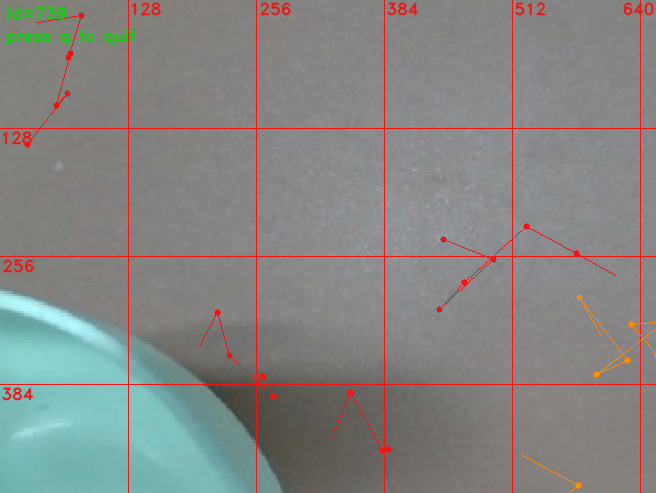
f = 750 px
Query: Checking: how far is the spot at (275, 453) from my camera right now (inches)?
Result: around 7.3 inches
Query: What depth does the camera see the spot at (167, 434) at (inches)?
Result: around 7.0 inches
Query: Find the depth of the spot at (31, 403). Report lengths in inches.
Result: around 7.0 inches
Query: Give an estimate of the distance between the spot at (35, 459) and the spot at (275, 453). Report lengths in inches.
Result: around 2.3 inches
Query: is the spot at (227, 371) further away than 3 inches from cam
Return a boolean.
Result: true
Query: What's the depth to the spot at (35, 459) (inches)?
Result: around 7.2 inches
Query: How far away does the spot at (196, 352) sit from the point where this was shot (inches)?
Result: around 7.3 inches
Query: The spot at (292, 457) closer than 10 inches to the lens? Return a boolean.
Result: true
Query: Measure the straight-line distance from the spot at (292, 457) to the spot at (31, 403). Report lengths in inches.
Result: around 2.5 inches
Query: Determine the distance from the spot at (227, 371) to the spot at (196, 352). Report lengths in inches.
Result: around 0.4 inches
